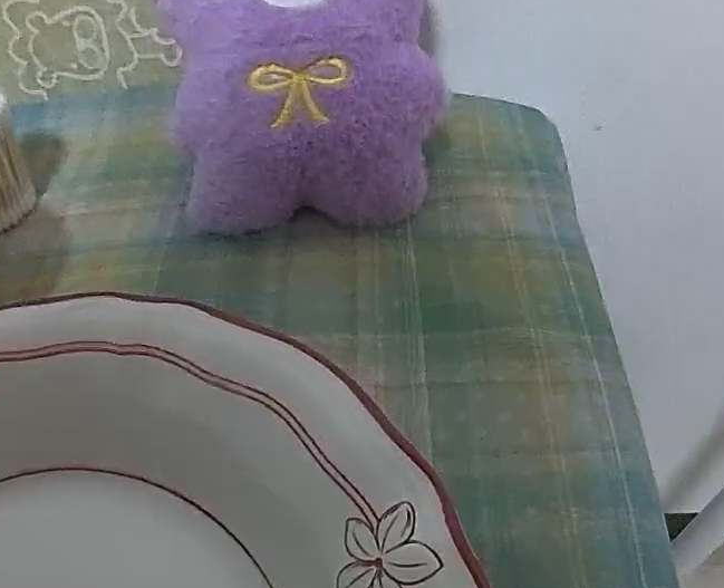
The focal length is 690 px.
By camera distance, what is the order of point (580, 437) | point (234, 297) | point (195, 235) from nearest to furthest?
point (580, 437), point (234, 297), point (195, 235)

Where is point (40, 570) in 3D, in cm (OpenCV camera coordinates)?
(-7.2, 5.7, 13.1)

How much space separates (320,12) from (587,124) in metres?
0.245

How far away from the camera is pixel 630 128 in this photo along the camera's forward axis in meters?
0.473

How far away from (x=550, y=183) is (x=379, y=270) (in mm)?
125

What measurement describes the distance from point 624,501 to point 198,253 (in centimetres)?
22.7

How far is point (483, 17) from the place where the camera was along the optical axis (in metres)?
0.420

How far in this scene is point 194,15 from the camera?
0.320 metres

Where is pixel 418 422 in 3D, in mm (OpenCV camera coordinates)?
(22, 49, 261)

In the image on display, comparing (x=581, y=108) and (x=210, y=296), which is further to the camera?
(x=581, y=108)

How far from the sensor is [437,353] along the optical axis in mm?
287

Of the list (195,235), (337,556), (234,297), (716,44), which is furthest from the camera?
(716,44)

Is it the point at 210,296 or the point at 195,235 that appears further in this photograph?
the point at 195,235

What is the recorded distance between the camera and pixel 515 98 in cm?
46.2

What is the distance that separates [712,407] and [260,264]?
23.43 inches

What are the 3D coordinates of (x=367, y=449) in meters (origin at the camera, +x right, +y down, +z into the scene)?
(0.001, 0.028, 0.123)

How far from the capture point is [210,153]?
12.73 inches

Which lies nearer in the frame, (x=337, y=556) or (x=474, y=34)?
(x=337, y=556)

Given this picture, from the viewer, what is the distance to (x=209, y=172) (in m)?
0.327

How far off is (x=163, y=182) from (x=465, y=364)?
0.209 m

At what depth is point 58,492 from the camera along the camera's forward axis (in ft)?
0.467

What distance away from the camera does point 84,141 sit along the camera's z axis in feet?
1.380

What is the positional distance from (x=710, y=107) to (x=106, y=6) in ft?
1.377
